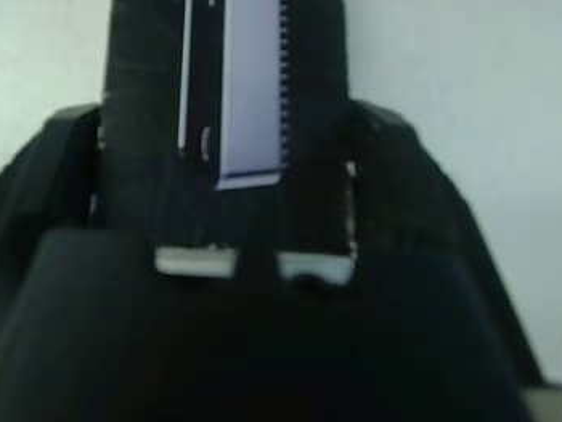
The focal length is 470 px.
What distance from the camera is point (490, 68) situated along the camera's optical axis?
0.176 m

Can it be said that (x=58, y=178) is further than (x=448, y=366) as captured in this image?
Yes

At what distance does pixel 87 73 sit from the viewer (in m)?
0.147

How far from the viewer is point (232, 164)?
99 mm

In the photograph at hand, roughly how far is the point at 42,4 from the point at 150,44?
0.073m

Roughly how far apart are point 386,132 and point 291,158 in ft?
0.066

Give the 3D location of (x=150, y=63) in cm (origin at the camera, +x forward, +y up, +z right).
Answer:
(10.0, 3.3, -2.9)

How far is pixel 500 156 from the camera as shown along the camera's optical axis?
0.175 m

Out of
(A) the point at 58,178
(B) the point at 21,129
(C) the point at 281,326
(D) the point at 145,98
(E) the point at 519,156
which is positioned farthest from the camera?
(E) the point at 519,156

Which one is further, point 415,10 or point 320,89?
point 415,10

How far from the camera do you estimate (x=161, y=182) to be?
95mm

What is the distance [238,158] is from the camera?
0.328ft

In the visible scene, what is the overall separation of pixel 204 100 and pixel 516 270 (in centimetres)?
12.8

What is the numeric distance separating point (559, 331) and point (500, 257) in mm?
31

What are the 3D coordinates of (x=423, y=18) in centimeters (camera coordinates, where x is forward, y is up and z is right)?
(17.2, 6.9, 5.1)

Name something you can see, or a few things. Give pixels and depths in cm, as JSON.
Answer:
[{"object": "silvery strip", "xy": [251, 7], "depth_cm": 10.7}]

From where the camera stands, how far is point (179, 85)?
0.100 m

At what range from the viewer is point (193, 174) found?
0.097 metres
